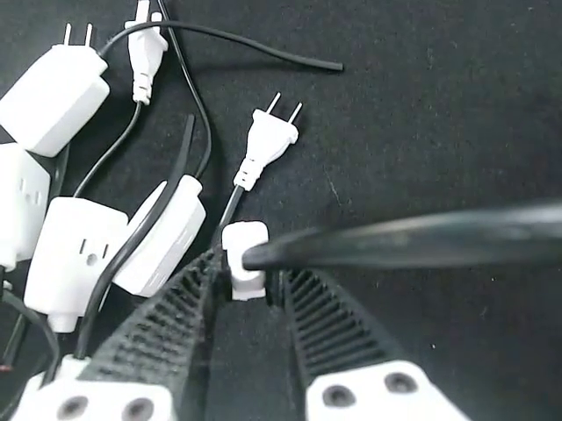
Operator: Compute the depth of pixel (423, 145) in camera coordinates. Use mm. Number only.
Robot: 200
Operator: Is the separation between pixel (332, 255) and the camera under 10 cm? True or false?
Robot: True.
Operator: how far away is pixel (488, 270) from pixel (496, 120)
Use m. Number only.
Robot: 0.077
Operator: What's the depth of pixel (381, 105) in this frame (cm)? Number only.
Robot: 20.8
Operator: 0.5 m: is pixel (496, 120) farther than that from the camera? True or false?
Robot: False.
